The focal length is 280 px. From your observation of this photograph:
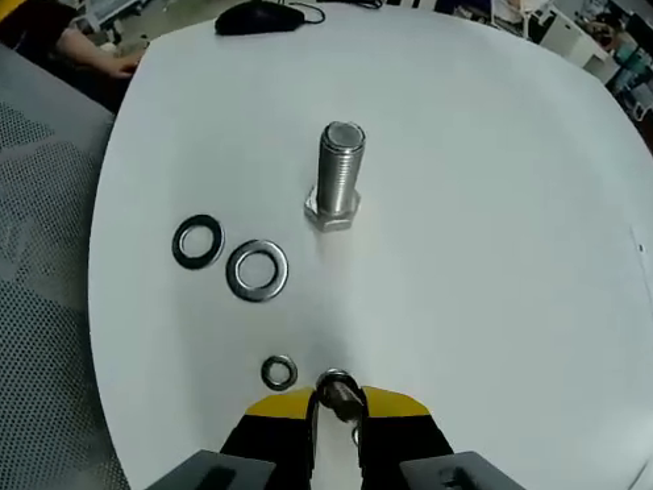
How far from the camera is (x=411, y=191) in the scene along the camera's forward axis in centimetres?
18.5

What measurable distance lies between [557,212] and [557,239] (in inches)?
1.21

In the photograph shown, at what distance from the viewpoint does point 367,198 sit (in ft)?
0.592

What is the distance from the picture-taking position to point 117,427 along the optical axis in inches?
4.42

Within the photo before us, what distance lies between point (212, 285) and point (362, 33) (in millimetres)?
337

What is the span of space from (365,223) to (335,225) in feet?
0.068

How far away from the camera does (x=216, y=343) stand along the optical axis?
141 mm

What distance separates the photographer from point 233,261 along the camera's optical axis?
6.22 inches

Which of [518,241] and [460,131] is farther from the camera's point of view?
[460,131]

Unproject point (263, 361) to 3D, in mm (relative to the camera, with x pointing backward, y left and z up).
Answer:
(-139, 34, -63)

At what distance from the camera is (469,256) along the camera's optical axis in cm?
17.0

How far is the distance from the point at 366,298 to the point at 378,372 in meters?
0.043

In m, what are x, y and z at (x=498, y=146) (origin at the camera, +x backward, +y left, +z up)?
(-0.214, -0.160, 0.096)

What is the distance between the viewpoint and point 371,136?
202mm

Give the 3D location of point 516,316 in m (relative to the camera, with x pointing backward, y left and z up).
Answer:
(-0.156, -0.133, -0.047)

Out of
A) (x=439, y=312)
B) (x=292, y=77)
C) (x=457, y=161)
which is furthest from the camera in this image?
(x=292, y=77)

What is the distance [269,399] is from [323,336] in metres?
0.060

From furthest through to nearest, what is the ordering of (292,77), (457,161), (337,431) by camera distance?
(292,77) → (457,161) → (337,431)

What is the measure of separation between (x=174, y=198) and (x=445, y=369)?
0.210 meters

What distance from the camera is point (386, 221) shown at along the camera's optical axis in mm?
175

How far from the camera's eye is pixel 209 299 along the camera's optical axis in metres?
0.150

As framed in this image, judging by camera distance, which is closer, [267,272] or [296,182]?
[267,272]

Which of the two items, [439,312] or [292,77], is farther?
[292,77]
